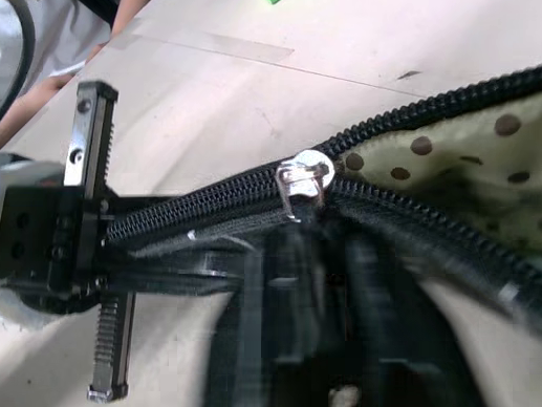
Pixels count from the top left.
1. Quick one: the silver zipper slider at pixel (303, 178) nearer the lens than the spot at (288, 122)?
Yes
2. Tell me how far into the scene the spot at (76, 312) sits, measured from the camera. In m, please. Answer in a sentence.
The spot at (76, 312) appears at a camera distance of 0.156 m.
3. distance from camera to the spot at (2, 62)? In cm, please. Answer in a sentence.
The distance between the lens and the spot at (2, 62) is 77.2 cm.
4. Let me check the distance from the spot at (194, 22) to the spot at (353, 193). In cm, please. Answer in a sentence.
The spot at (353, 193) lies at a distance from the spot at (194, 22) of about 44.8 cm.
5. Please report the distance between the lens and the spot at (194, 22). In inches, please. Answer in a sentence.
The spot at (194, 22) appears at a camera distance of 18.3 in.
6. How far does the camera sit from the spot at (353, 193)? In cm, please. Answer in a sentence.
Looking through the camera, the spot at (353, 193) is about 8.0 cm away.
